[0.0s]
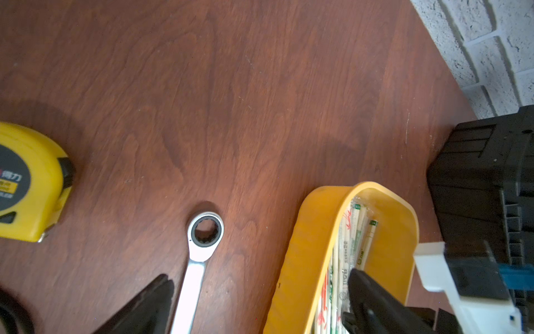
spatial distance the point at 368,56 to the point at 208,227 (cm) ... 30.7
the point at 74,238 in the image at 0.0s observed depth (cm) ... 12.8
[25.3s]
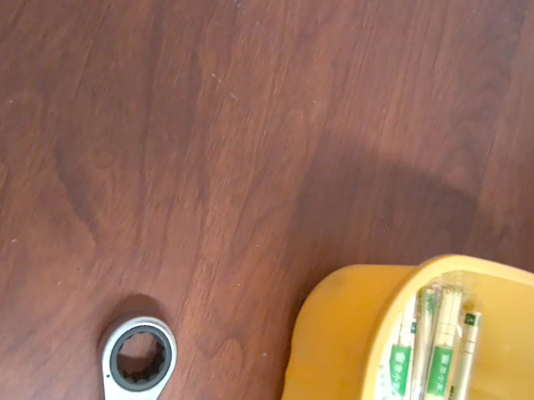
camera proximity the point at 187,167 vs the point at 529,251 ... point at 187,167
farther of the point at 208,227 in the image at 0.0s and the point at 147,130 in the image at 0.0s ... point at 208,227 in the image at 0.0s
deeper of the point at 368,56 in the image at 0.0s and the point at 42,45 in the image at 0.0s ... point at 368,56 in the image at 0.0s
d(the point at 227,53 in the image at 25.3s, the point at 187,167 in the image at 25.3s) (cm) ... 5.1
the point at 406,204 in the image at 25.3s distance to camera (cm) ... 24.1
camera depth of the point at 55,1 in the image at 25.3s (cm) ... 14.5
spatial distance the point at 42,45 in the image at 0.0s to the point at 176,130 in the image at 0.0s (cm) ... 8.7
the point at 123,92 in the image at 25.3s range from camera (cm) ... 15.8
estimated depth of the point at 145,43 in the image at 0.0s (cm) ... 14.3
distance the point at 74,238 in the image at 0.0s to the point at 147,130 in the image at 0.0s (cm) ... 8.5
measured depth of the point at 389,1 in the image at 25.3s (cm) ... 23.3
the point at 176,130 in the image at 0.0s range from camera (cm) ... 15.6
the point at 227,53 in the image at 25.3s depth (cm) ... 18.2
